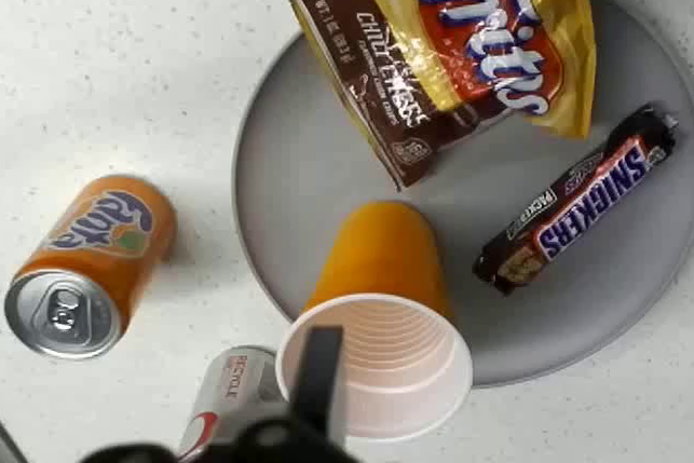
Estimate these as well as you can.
The width of the chocolate bar at (597,182) is 0.03 m.
The estimated length of the chocolate bar at (597,182) is 0.14 m.
Measured from the camera, the chocolate bar at (597,182) is 0.42 m away.
